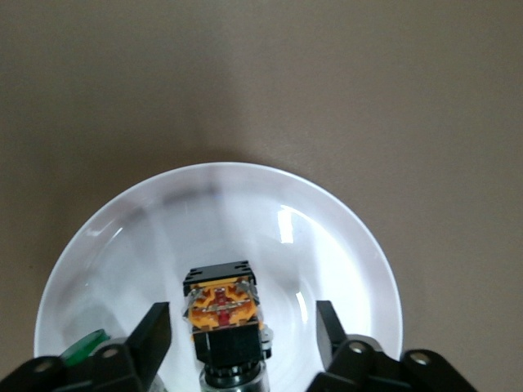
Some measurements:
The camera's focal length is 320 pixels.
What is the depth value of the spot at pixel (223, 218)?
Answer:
The spot at pixel (223, 218) sits about 6.5 inches away.
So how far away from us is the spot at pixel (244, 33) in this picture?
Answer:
The spot at pixel (244, 33) sits about 6.6 inches away.
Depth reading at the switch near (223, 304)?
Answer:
5.7 inches, roughly.
